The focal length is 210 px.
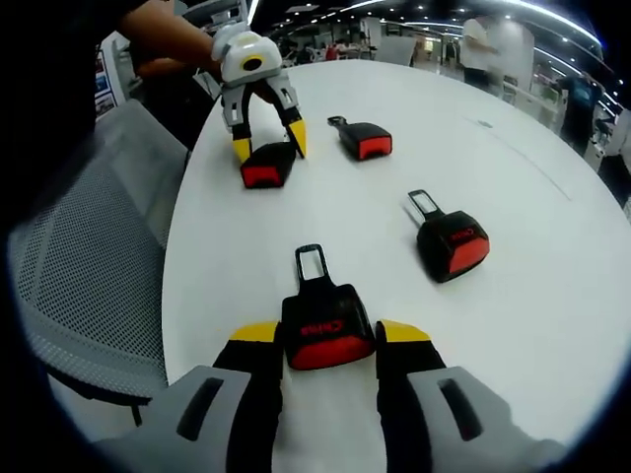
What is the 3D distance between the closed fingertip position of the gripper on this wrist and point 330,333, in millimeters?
23

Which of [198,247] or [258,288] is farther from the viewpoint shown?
[198,247]

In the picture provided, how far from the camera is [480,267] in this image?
14.8 centimetres

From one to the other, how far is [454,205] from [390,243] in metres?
0.098

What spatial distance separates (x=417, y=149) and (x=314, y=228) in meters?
0.214

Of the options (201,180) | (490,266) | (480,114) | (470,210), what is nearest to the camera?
(490,266)

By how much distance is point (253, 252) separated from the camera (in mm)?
187

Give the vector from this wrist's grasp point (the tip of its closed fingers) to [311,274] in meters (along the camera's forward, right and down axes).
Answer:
(0.038, -0.013, -0.028)

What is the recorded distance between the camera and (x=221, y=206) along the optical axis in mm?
238

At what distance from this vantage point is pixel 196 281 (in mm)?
171

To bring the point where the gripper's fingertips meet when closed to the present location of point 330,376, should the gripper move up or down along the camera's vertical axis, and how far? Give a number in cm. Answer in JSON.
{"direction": "down", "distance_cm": 3.4}

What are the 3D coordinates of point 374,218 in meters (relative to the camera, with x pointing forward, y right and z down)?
(0.198, 0.051, -0.014)

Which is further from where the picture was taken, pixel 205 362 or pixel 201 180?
pixel 201 180

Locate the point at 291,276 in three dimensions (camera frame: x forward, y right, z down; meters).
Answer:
(0.167, -0.025, 0.036)

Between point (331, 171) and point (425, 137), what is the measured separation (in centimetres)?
19.8

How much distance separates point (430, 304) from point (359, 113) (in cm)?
40.2

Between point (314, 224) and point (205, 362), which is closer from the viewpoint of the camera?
point (205, 362)

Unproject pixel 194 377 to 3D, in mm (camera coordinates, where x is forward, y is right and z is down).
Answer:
(51, -46, 53)

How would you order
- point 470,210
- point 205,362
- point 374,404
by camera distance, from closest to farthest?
point 374,404 → point 205,362 → point 470,210

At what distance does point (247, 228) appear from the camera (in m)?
0.208

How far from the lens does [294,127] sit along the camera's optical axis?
0.253 meters

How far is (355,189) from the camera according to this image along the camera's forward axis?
0.747 feet

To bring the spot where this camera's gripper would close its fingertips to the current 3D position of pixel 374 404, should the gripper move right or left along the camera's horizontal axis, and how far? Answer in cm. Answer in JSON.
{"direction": "right", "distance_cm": 3.0}

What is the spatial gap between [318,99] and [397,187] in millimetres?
443

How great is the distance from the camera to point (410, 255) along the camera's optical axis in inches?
6.56

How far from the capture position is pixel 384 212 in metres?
0.201

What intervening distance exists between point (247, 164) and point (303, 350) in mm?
207
